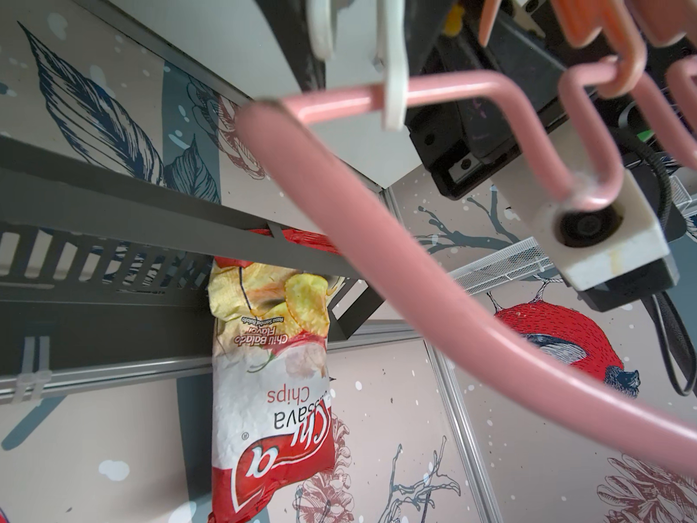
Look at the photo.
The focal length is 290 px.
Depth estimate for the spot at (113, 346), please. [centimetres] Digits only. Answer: 24.4
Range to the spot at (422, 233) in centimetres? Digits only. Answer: 87.1
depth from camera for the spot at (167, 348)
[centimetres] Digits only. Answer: 27.3
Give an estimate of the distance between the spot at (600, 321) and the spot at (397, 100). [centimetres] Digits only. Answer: 75.8
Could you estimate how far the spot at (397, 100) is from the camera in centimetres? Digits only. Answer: 7.7
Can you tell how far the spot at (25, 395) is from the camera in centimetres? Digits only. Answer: 20.8
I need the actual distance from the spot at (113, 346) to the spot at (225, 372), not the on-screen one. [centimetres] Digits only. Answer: 8.9
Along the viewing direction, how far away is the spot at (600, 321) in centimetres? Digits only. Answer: 60.1
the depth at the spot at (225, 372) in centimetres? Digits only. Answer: 25.6
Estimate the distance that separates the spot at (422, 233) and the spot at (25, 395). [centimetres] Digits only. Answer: 81.4
